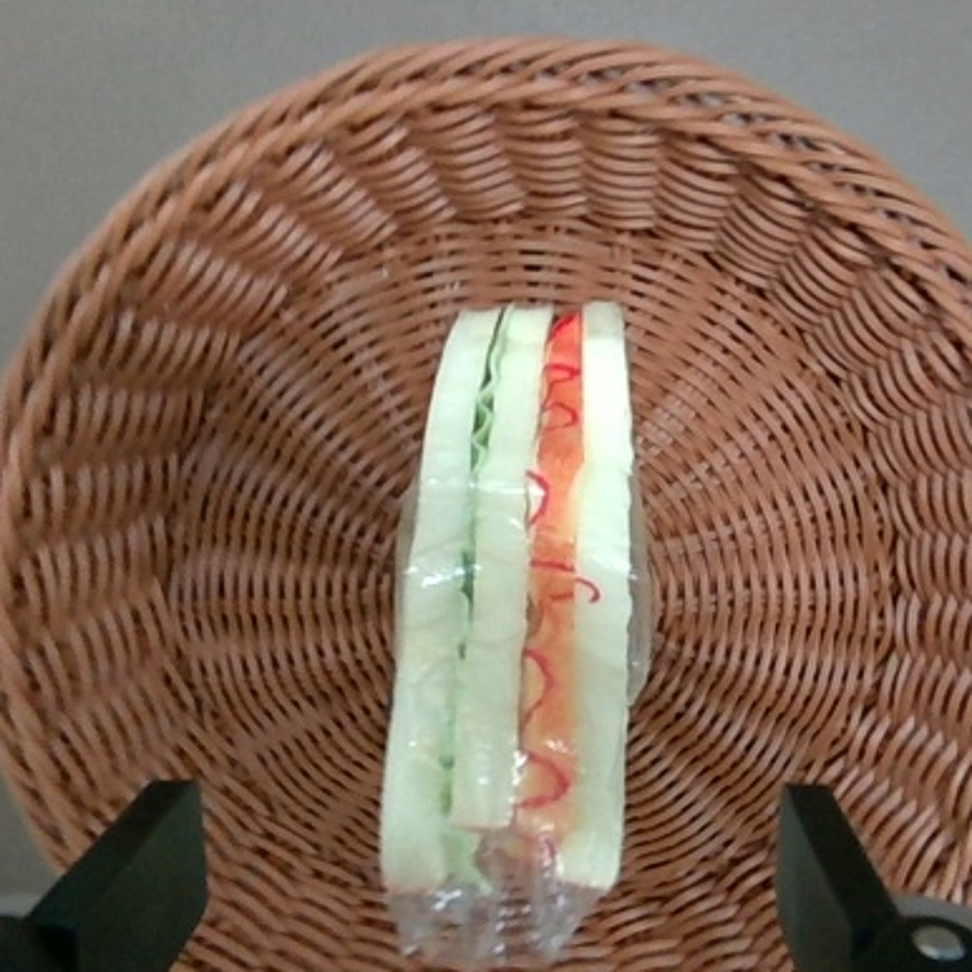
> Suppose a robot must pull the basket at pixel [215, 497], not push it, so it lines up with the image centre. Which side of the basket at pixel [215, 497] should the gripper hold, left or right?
Right.
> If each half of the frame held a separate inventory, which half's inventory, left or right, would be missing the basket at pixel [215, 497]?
Right.
